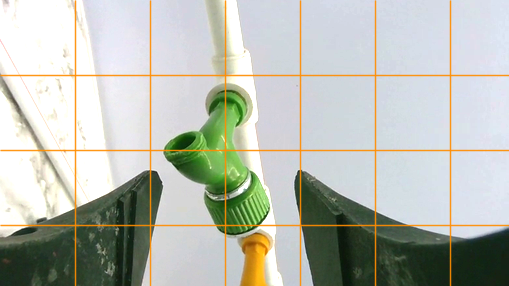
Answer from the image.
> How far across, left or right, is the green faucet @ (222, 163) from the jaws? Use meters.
0.002 m left
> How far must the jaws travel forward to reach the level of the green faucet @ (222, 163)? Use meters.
0.005 m
